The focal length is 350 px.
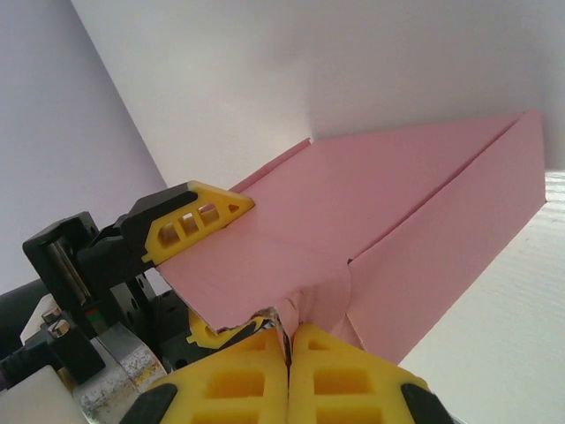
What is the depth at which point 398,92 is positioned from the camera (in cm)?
17.7

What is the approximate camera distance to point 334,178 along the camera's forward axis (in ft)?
0.53

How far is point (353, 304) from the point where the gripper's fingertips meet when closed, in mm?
22

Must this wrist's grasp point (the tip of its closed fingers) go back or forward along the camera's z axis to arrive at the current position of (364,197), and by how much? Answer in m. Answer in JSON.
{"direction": "forward", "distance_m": 0.037}

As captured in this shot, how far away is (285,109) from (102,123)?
1.661 ft

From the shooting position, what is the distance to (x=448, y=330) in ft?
0.82

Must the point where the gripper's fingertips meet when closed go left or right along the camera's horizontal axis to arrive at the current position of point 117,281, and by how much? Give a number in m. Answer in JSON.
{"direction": "left", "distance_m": 0.076}

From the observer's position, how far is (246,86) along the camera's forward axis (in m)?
0.28

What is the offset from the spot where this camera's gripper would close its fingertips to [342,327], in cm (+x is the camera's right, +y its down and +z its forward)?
(1.6, -0.2, 0.7)

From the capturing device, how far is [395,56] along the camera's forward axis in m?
0.17

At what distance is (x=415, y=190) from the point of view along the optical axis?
118 millimetres

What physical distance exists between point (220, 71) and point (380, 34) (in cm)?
17.3

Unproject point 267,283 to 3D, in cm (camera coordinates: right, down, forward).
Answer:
(-0.5, 2.1, 10.4)

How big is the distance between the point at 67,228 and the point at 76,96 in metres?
0.55

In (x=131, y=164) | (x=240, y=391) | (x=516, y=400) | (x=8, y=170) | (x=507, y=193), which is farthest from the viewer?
(x=131, y=164)

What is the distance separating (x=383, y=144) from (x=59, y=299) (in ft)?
0.54

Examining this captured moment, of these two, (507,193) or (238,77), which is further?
(238,77)

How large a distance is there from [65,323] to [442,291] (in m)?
0.12

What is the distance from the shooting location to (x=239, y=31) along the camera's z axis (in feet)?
0.82

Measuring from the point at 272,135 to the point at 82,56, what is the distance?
0.50 m

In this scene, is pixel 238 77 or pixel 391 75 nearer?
pixel 391 75

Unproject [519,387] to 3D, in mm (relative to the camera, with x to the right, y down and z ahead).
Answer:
(155, 115, 224)

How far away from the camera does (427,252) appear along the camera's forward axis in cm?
11.3

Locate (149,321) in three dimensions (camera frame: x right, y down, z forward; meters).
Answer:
(-0.073, 0.060, 0.185)

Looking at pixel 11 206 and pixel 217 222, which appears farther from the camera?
pixel 11 206

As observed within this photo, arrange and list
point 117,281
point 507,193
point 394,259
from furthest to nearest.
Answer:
point 117,281
point 507,193
point 394,259

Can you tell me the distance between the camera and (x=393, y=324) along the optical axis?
0.11 metres
